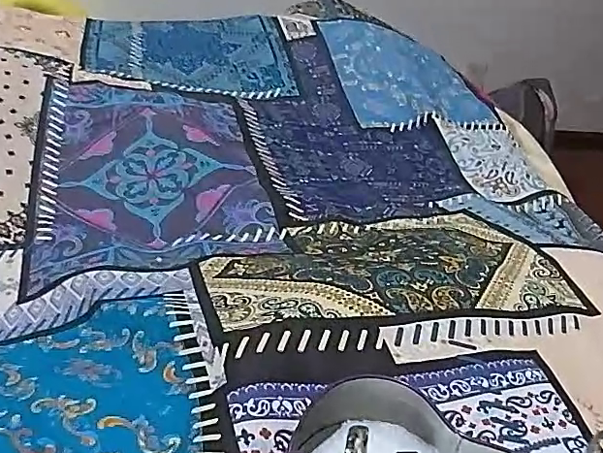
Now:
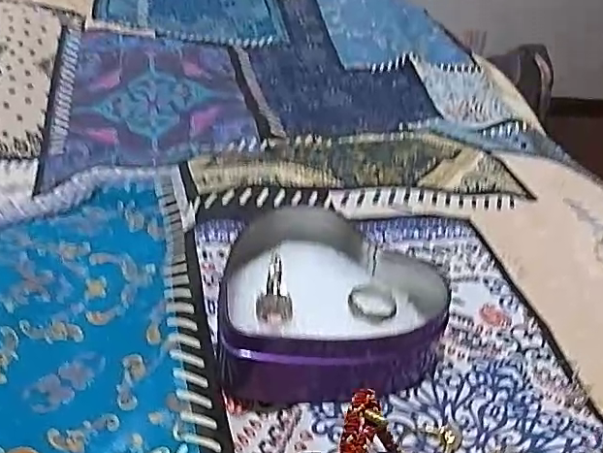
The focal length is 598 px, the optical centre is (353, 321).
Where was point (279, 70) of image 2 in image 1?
[290, 131]
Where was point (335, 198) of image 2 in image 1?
[388, 335]
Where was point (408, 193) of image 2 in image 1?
[469, 323]
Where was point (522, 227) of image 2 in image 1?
[587, 355]
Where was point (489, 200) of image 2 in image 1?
[552, 322]
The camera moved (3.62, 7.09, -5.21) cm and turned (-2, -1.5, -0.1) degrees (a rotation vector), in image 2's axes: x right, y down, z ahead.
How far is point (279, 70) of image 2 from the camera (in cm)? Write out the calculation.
In image 1: (290, 131)
Lens distortion: too large to triangulate
Depth by eye ≈ 63.9 cm
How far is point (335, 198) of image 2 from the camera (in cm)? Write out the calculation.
In image 1: (388, 335)
Lens distortion: small
With the camera's turn undone = (388, 335) rotated by (2, 1.5, 0.1) degrees = (404, 314)
Parallax in y = 314 - 198 = 116 px
Pixels from centre = 314 - 321 = -7 px
Depth = (focal length × move down - pixels from centre × move ahead) / parallax = (598 × 7.09 - (-7) × (-5.21)) / 116 = (4239.82 - 36.47) / 116 = 4203.35 / 116 = 36.2 cm
